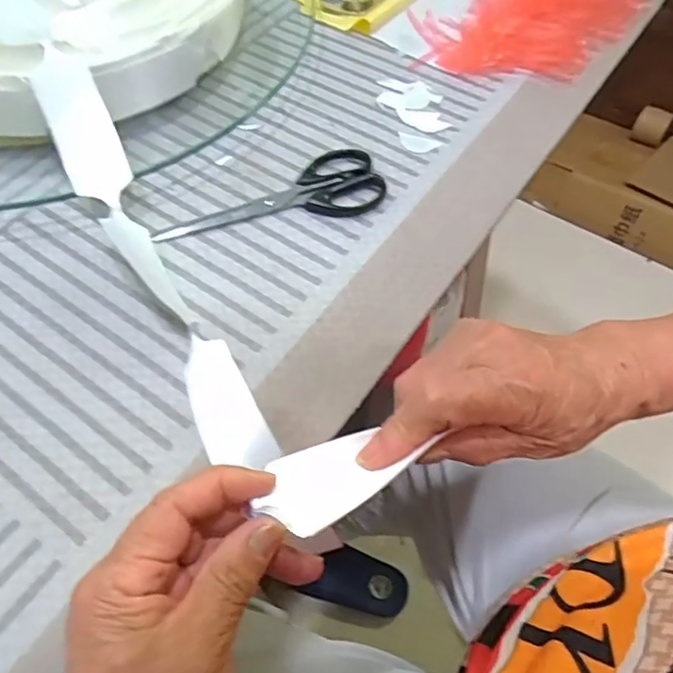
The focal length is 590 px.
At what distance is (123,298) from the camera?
1.254 ft

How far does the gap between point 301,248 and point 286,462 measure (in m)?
0.190

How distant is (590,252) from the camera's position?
1608mm

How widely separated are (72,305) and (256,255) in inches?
5.00

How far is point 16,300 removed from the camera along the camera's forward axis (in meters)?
0.381

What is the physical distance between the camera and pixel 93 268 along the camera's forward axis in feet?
1.301

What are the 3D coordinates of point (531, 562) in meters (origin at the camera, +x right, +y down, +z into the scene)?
(0.146, 0.170, 0.451)

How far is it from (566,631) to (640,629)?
3.3 cm

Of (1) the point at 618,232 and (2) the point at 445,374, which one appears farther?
(1) the point at 618,232

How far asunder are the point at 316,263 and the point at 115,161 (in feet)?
0.532

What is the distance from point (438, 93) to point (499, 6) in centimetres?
15.3

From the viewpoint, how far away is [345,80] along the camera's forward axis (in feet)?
1.685

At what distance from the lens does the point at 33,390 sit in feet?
1.137

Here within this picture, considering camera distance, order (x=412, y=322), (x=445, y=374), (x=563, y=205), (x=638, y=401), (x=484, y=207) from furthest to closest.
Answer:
(x=563, y=205) > (x=484, y=207) > (x=412, y=322) > (x=638, y=401) > (x=445, y=374)

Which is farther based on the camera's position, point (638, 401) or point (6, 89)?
point (6, 89)

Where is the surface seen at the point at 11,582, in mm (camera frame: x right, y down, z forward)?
(-162, 123, 287)

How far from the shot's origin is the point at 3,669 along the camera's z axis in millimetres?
268

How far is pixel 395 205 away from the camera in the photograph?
1.422 ft

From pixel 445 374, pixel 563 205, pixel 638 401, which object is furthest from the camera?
pixel 563 205

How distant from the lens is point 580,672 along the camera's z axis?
0.878ft

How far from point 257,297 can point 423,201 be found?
0.143 m

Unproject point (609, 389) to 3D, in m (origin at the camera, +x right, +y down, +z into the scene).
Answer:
(0.127, 0.025, 0.279)

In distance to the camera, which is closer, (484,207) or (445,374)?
(445,374)
